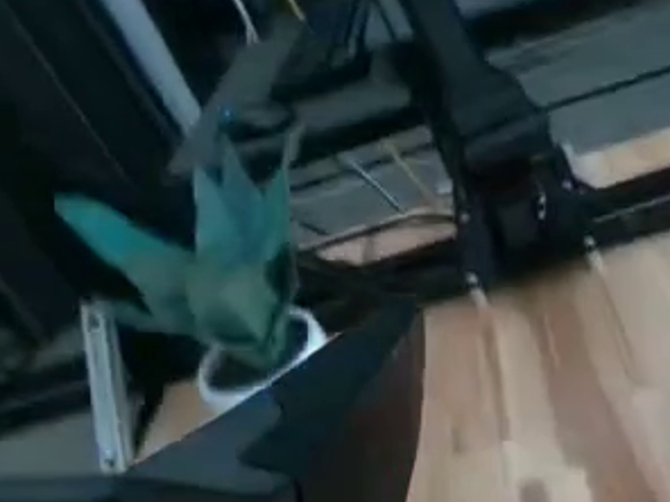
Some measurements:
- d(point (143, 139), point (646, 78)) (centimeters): 219.5
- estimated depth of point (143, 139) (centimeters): 345.6
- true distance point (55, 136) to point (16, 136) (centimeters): 2.7
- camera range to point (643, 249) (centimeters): 58.9
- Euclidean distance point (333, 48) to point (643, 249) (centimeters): 67.8
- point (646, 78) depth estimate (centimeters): 272.0
